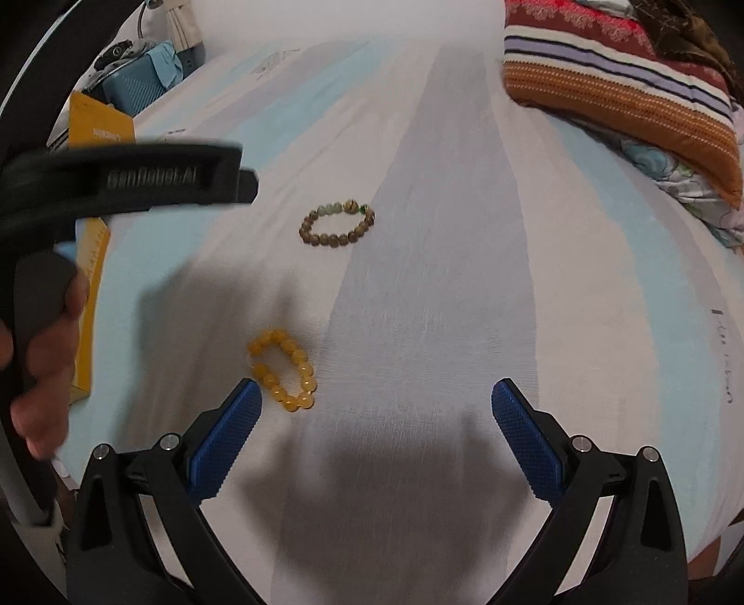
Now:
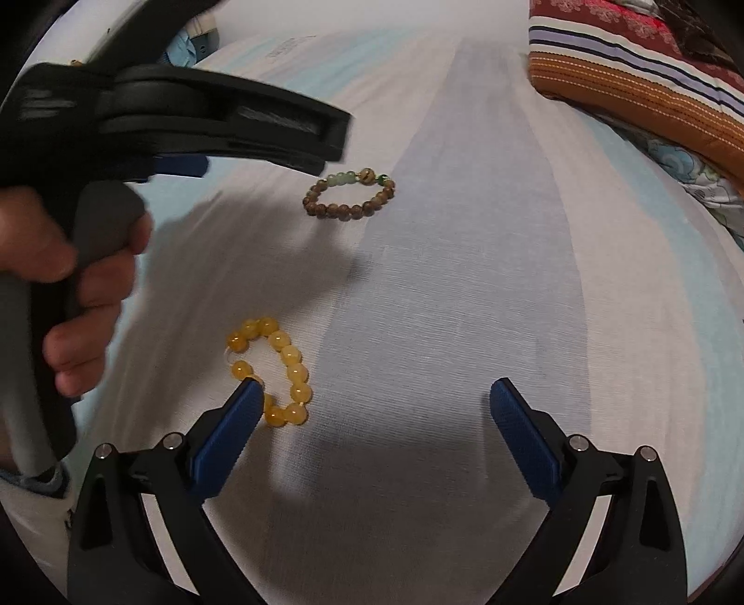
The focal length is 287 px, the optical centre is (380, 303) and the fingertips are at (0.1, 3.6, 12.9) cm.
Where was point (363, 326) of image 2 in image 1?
[353, 333]
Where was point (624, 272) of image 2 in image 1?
[578, 277]
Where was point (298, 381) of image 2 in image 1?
[306, 376]
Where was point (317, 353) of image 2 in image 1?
[319, 355]
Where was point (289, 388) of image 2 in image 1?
[299, 381]
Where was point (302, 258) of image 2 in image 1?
[302, 280]
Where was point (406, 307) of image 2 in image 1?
[386, 317]
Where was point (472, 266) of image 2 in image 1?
[439, 283]
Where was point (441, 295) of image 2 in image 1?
[414, 307]
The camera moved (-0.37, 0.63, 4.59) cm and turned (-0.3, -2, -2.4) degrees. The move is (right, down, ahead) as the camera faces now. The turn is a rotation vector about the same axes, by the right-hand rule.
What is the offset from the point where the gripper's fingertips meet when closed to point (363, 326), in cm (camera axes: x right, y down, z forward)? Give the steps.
Match in image 1: (353, 333)
Lens distortion: small
Without the rotation = (353, 333) rotated by (0.3, 2, 2.4) degrees = (362, 330)
Disparity in y = 330 - 326 = 4 px, too small to triangulate
Depth ≈ 14.4 cm
Right of the camera = (x - centre x) · depth / focal length = (363 - 380) · 14.4 / 287 = -0.9 cm
Down from the camera = (y - centre y) · depth / focal length = (326 - 303) · 14.4 / 287 = 1.2 cm
Offset = (right, down, depth) - fingertips = (-0.9, 1.2, 14.4) - (0.1, 3.6, 12.9) = (-1.0, -2.4, 1.5) cm
Would closing now pinch that exact spot? no
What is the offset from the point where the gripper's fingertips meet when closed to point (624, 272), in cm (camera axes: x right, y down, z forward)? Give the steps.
Match in image 1: (578, 277)
Lens distortion: too large to triangulate
Depth ≈ 16.6 cm
Right of the camera ≈ 19.4 cm
Down from the camera ≈ -2.4 cm
Offset = (right, down, depth) - fingertips = (19.4, -2.4, 16.6) - (0.1, 3.6, 12.9) = (19.3, -6.0, 3.7) cm
Would closing now pinch that exact spot? no
